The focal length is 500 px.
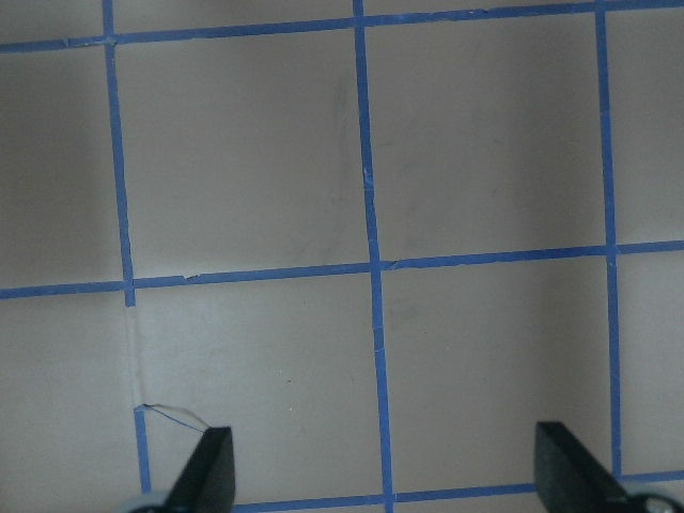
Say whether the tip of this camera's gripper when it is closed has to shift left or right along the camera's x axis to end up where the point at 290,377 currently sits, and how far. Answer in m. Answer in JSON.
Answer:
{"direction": "left", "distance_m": 0.066}

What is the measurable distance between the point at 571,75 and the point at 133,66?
0.426 m

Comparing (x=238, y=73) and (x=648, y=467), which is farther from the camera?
(x=648, y=467)

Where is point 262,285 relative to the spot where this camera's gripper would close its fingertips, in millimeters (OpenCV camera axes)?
(-93, -28, 335)

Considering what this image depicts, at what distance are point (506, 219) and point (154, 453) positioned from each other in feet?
1.397

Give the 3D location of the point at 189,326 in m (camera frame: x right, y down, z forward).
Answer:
(-0.154, 0.070, 0.497)

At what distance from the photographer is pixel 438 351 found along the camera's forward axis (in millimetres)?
502

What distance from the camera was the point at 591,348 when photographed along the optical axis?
0.504 meters

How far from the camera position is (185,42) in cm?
47.9

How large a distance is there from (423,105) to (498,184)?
0.107 metres

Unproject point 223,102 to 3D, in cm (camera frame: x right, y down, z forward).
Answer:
(-11.7, -15.0, 48.3)

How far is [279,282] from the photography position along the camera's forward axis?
495mm

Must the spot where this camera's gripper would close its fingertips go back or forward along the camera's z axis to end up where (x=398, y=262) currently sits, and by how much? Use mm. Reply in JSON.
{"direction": "forward", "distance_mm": 335}

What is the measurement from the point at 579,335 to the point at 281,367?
30.3cm

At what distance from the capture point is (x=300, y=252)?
1.619 ft

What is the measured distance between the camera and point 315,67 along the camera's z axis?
0.482 metres

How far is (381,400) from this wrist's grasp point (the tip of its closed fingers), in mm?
356

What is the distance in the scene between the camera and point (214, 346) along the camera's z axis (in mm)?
498

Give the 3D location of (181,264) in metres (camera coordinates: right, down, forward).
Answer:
(-0.162, 0.008, 0.493)

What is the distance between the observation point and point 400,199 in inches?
19.35

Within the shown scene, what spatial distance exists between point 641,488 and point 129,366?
1.774 ft

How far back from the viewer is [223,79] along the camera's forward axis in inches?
18.96

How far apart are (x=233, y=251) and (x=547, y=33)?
37.4cm
